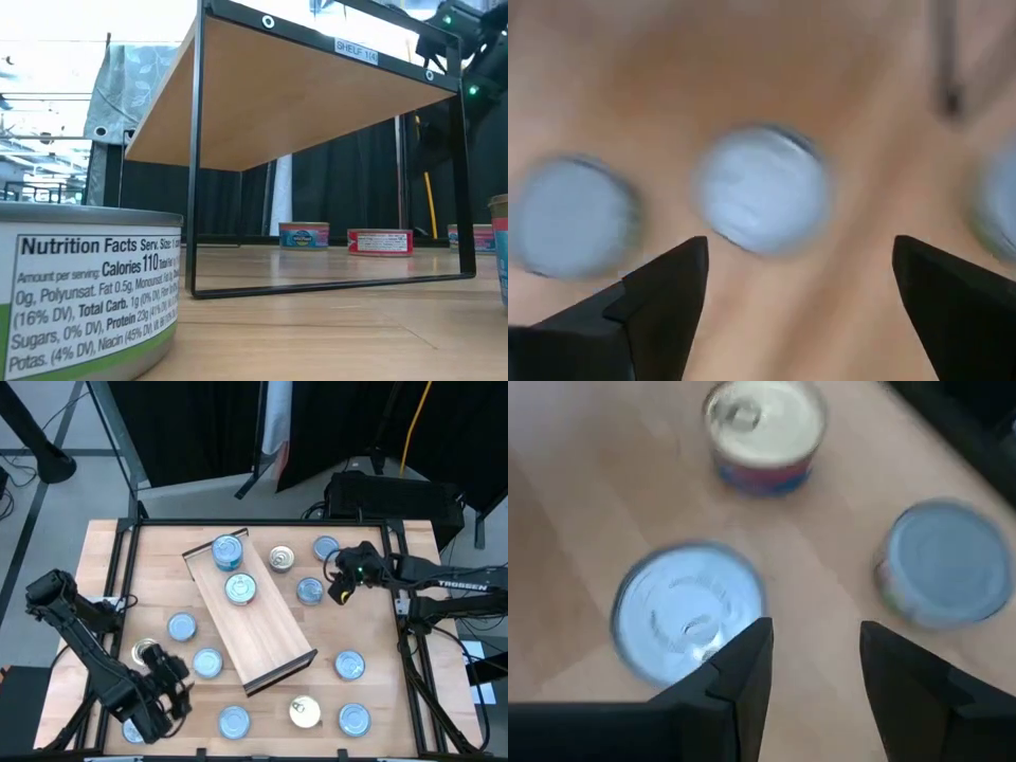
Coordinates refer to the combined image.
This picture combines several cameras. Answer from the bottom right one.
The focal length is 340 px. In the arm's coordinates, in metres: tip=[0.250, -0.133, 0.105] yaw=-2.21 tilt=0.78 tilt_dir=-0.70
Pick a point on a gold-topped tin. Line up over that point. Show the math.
Gold-topped tin: pixel (764, 434)
Spot straight below the gripper: (795, 676)
Offset right in the image: about -0.023 m
Offset up in the image: about 0.148 m
Image right, in the arm's axes = (cos(yaw), sin(yaw)) = (cos(-2.21), sin(-2.21)) = (-0.597, -0.803)
Image up, in the arm's axes = (-sin(yaw), cos(yaw)) = (0.803, -0.597)
Move = offset right * image right + offset up * image up = -0.023 * (-0.597, -0.803) + 0.148 * (0.803, -0.597) = (0.133, -0.070) m
Goal = tip + move = (0.250, -0.133) + (0.133, -0.070) = (0.383, -0.203) m
Distance to move = sqrt(0.133^2 + (-0.070)^2) = 0.150 m
Lined up to begin with (within 0.02 m)? 0.150 >= 0.02, so no
